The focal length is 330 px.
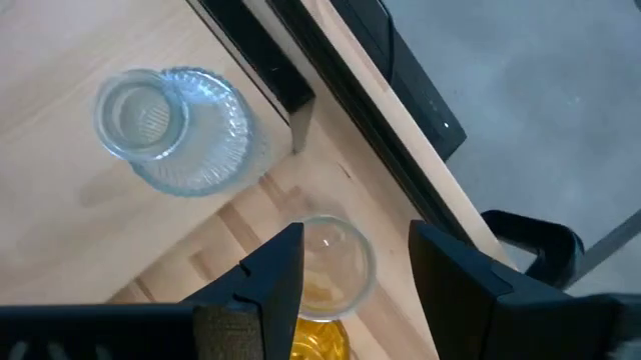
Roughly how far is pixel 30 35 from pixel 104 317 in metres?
0.283

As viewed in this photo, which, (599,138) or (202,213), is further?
(599,138)

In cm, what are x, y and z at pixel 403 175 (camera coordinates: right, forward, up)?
(6.4, 27.3, 0.4)

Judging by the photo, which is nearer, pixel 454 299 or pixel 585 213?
pixel 454 299

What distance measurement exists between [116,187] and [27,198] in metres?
0.061

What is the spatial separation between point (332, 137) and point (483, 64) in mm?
1109

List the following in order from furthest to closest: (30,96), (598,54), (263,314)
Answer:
(598,54) > (30,96) > (263,314)

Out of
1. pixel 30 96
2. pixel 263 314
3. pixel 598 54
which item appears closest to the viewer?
pixel 263 314

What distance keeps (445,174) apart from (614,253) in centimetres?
140.1

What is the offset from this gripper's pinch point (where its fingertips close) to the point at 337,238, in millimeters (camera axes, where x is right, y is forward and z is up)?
(-6, 37, -8)

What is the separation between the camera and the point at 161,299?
277 millimetres

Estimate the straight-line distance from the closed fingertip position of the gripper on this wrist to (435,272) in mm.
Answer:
32

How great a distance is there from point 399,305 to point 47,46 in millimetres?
337

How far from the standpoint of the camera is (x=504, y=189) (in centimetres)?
118.1

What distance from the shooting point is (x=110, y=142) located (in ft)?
0.341

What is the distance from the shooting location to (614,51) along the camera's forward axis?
1.192 m

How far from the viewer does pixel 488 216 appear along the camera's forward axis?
1.206 feet

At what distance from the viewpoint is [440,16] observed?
3.758 ft

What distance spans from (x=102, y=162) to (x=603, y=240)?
1.582 meters

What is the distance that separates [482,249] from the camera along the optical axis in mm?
278

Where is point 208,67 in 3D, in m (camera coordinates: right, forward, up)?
(-0.083, 0.228, 0.080)

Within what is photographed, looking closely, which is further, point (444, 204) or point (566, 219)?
point (566, 219)

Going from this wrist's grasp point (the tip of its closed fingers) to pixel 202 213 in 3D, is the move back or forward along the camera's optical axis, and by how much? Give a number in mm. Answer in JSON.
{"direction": "forward", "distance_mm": 122}

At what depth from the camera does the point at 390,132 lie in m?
0.269

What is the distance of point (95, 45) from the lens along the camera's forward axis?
22.3cm

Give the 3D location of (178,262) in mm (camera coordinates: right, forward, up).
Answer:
(-127, 277, -71)

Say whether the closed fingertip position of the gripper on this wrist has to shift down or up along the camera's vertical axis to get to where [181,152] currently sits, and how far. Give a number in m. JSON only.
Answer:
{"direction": "up", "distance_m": 0.028}
